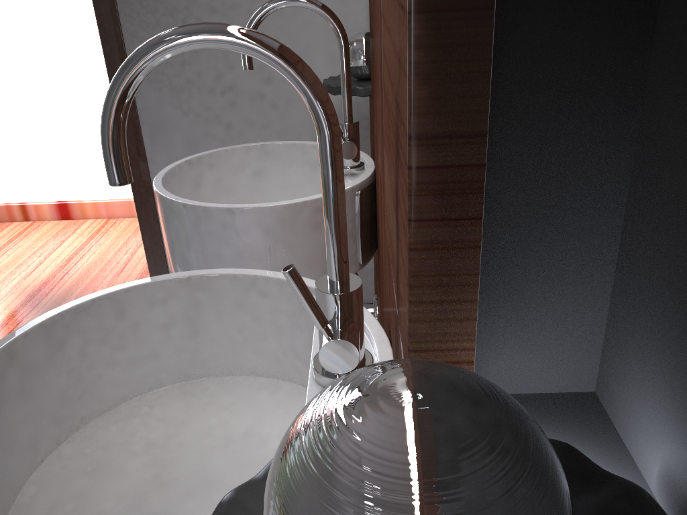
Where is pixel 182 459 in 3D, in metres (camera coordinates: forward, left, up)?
(0.66, 0.18, -0.23)

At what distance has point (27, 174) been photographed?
10.8 ft

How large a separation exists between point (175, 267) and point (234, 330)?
0.36m

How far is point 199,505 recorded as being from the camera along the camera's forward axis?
605 mm

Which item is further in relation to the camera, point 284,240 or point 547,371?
point 284,240

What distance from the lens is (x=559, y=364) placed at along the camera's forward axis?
0.36 metres

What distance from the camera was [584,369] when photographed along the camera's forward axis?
0.36 meters

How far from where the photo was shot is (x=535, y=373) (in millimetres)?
365

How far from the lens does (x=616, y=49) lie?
28 cm

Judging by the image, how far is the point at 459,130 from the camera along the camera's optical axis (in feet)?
0.98

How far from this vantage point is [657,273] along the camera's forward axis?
29 centimetres

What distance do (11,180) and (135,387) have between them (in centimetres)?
306

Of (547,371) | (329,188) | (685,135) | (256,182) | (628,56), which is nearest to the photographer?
(685,135)

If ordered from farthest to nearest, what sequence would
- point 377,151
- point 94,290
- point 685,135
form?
point 94,290 → point 377,151 → point 685,135

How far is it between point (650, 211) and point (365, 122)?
1312 mm

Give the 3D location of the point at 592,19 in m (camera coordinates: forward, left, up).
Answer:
(0.28, -0.12, 0.11)

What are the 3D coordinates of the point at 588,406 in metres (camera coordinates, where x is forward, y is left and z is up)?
(0.36, -0.15, -0.09)

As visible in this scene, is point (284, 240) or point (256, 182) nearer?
point (284, 240)

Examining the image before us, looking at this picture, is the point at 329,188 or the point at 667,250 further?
the point at 329,188

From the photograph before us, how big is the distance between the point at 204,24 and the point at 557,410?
0.35 meters

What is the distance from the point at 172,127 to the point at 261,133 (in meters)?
0.24

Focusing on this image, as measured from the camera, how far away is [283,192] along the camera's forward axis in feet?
4.44

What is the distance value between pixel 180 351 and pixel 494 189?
1.85 feet
